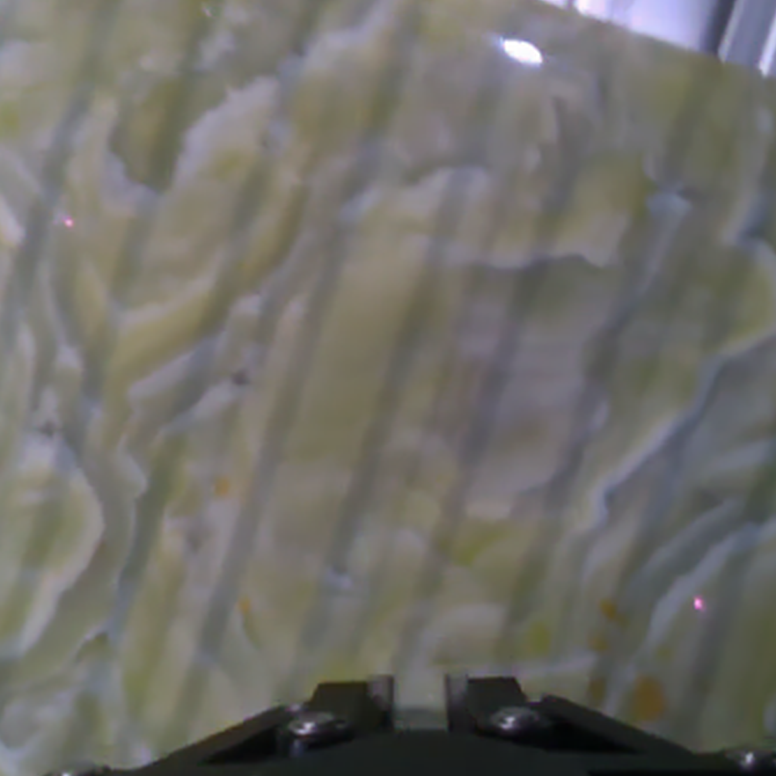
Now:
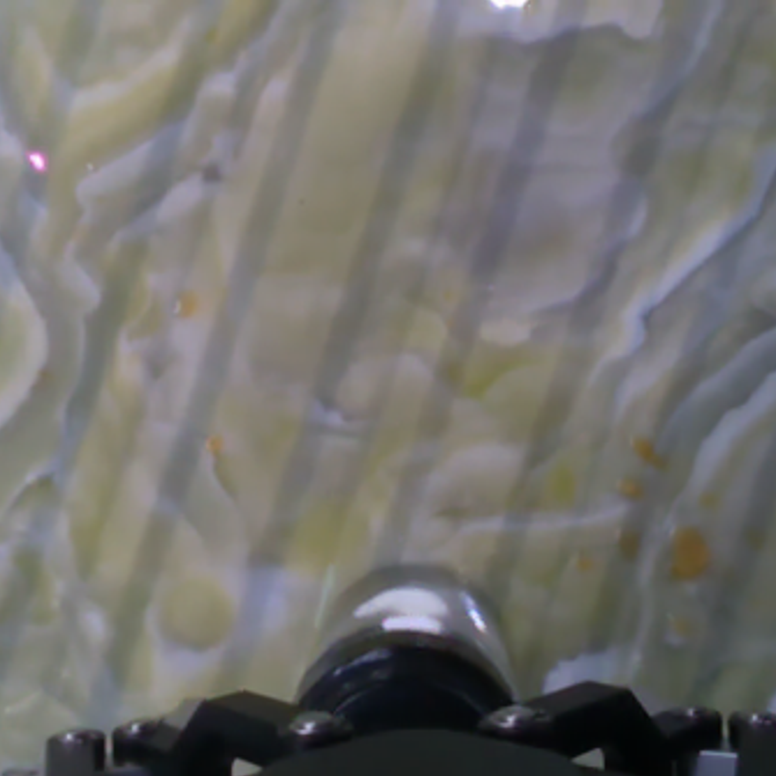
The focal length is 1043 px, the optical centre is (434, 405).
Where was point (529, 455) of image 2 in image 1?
[510, 613]
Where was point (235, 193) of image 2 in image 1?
[260, 394]
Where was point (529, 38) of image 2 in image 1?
[506, 266]
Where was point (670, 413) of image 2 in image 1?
[629, 579]
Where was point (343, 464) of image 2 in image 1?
[352, 622]
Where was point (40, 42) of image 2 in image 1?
[95, 271]
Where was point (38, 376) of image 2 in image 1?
[95, 550]
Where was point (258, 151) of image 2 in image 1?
[279, 360]
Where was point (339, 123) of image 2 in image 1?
[347, 337]
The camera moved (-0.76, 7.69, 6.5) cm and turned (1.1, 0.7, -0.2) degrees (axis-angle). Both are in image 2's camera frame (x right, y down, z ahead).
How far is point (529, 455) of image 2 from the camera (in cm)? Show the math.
In image 1: (510, 613)
Lens distortion: small
With the camera's turn undone = (510, 613) rotated by (-1.1, -0.7, 0.2) degrees = (497, 634)
Parallax in y = 634 - 455 = 179 px
Pixels from centre = 634 - 405 = 229 px
Depth = (focal length * move down - pixels from centre * move ahead) / parallax = (1043 * 7.69 - 229 * 6.5) / 179 = (8020.67 - 1488.5) / 179 = 6532.17 / 179 = 36.5 cm
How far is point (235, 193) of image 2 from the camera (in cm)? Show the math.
In image 1: (260, 394)
Lens distortion: small
With the camera's turn undone = (260, 394) rotated by (-1.1, -0.7, 0.2) degrees = (247, 413)
Parallax in y = 413 - 193 = 220 px
Pixels from centre = 413 - 405 = 8 px
Depth = (focal length * move down - pixels from centre * move ahead) / parallax = (1043 * 7.69 - 8 * 6.5) / 220 = (8020.67 - 52) / 220 = 7968.67 / 220 = 36.2 cm
